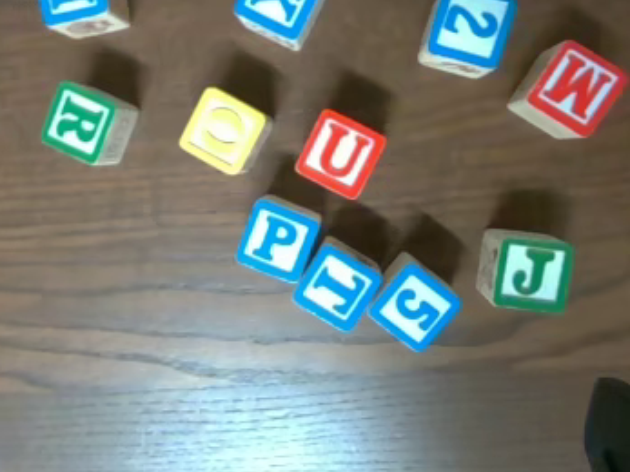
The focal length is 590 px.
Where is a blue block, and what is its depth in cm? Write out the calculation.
Pixel: (336, 289)
Edges: (320, 316), (357, 256)
Apparent size = √((357 - 320)² + (316 - 256)²) = 70 px
Physical size ≈ 3.2 cm
Distance from the camera = focal length · physical size / apparent size = 590 · 3.2 / 70 = 27.0 cm
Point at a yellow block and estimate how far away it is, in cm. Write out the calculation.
Pixel: (227, 129)
Edges: (191, 116), (256, 148)
Apparent size = √((256 - 191)² + (148 - 116)²) = 72 px
Physical size ≈ 3.2 cm
Distance from the camera = focal length · physical size / apparent size = 590 · 3.2 / 72 = 26.2 cm
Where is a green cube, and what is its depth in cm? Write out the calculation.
Pixel: (89, 122)
Edges: (75, 159), (102, 91)
Apparent size = √((102 - 75)² + (159 - 91)²) = 73 px
Physical size ≈ 3.3 cm
Distance from the camera = focal length · physical size / apparent size = 590 · 3.3 / 73 = 26.7 cm
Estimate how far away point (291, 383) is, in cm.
30.0
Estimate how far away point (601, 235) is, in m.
0.272
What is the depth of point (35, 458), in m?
0.325
